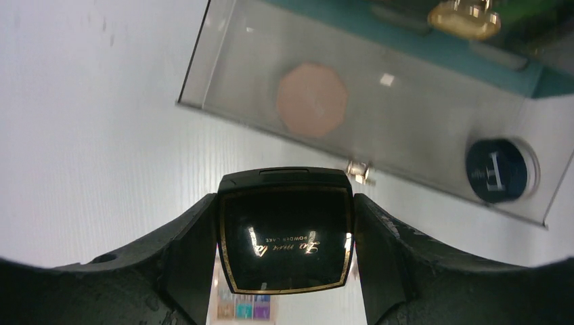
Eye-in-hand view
hey, quick one: if someone slid the black square compact at [286, 233] over to the pink octagonal compact at [311, 99], would it be getting closer to the camera or farther from it?
Answer:
farther
which direction in depth does the black square compact at [286, 233] travel to get to the dark blue round compact at [495, 170]: farther from the camera or closer to it?
Answer:
farther
Seen in the photo, is the dark blue round compact at [495, 170] positioned left or right of the black square compact at [286, 233]?
Answer:
right
With the dark blue round compact at [495, 170] as reference, answer right or left: where is the pink octagonal compact at [311, 99] in the image?
Answer:
left
Is the gripper opening of 0.032 meters wide enough to fit around the black square compact at [286, 233]? Return a boolean.
Answer:
false
To head to the black square compact at [286, 233], should the pink octagonal compact at [311, 99] move down or up in the image?
Answer:
down
Is the width of the pink octagonal compact at [311, 99] too great for fingers that open to 0.03 meters? Return a boolean.
Answer:
true
